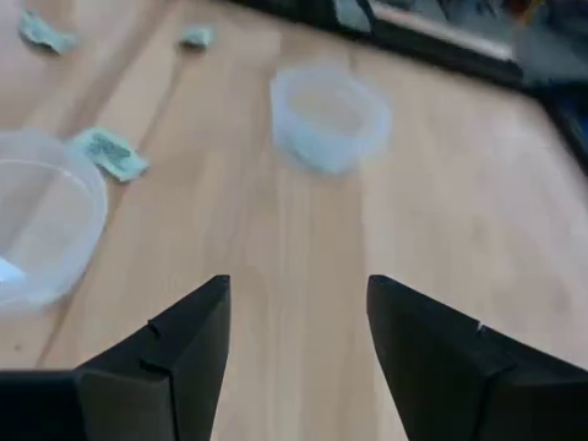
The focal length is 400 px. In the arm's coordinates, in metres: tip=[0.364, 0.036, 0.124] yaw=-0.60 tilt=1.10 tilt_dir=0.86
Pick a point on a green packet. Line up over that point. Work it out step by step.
Green packet: pixel (103, 146)
Spot straight below the gripper: (223, 425)
Offset right in the image: about -0.108 m
Offset up in the image: about 0.189 m
Image right, in the arm's axes = (cos(yaw), sin(yaw)) = (cos(-0.60), sin(-0.60)) = (0.825, -0.565)
Image up, in the arm's axes = (-sin(yaw), cos(yaw)) = (0.565, 0.825)
Move = offset right * image right + offset up * image up = -0.108 * (0.825, -0.565) + 0.189 * (0.565, 0.825) = (0.018, 0.217) m
Target = tip + move = (0.364, 0.036) + (0.018, 0.217) = (0.382, 0.253) m
Distance to move = sqrt(0.018^2 + 0.217^2) = 0.218 m
Lined up to begin with (within 0.02 m)? 0.218 >= 0.02, so no
